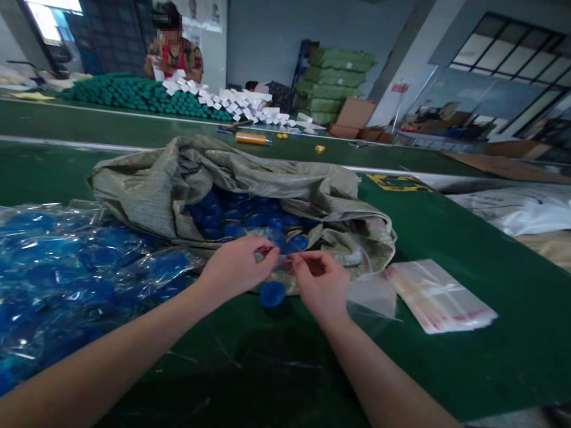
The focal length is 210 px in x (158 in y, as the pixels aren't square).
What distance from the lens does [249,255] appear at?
0.26 m

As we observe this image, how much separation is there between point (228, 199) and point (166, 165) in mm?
200

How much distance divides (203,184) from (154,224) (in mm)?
181

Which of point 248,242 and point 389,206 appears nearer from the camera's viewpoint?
point 248,242

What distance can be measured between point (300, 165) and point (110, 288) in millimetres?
727

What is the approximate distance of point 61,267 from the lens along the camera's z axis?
273 millimetres

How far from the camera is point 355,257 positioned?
459 mm

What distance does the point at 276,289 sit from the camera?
364 mm

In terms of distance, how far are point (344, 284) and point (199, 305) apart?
18.2 centimetres

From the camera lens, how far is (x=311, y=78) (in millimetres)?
3371

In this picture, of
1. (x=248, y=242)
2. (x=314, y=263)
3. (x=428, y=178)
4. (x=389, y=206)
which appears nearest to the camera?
(x=248, y=242)

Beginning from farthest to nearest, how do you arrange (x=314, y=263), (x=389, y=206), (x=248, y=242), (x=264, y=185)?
1. (x=389, y=206)
2. (x=264, y=185)
3. (x=314, y=263)
4. (x=248, y=242)

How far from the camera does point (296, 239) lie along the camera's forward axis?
0.48 m

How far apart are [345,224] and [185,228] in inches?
15.07

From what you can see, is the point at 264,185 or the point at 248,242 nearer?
the point at 248,242

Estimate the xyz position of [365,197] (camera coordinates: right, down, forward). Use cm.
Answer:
(29.5, -8.0, 81.3)

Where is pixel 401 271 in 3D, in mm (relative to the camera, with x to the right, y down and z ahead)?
(244, 160, 453)

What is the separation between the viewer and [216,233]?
1.536 ft

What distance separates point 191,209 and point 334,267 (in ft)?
1.17

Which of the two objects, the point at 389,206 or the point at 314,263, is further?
the point at 389,206

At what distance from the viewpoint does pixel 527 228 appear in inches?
37.19

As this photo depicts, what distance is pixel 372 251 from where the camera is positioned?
1.669 ft

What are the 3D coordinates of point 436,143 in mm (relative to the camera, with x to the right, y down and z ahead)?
(1422, -881, 2169)
